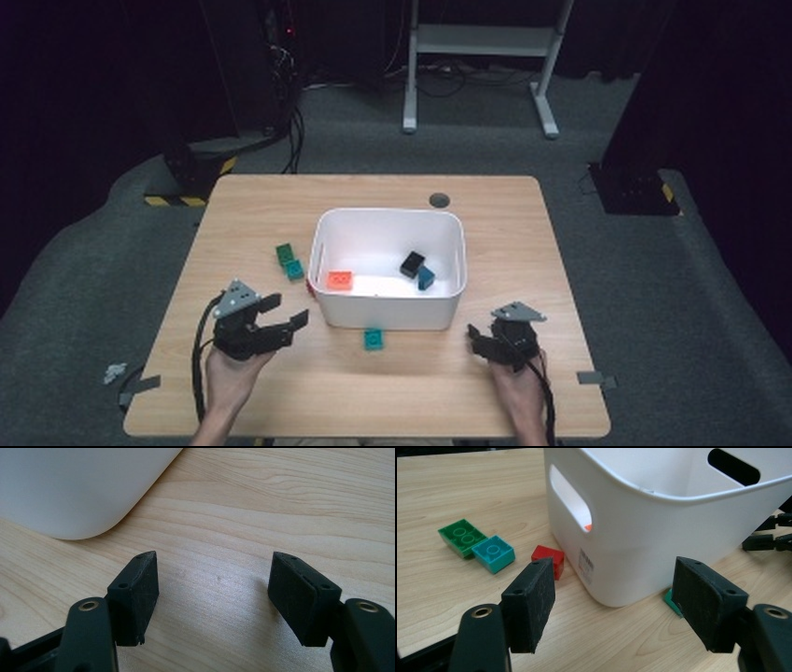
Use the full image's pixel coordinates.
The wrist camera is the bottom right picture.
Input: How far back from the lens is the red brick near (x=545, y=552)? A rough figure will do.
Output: 22cm
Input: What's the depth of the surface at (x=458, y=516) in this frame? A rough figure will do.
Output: 28cm
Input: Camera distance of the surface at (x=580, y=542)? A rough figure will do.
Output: 19cm
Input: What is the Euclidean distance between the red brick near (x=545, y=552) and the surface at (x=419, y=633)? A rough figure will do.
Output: 13cm
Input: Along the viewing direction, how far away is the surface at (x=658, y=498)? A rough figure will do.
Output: 11cm
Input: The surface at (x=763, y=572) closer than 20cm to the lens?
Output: no
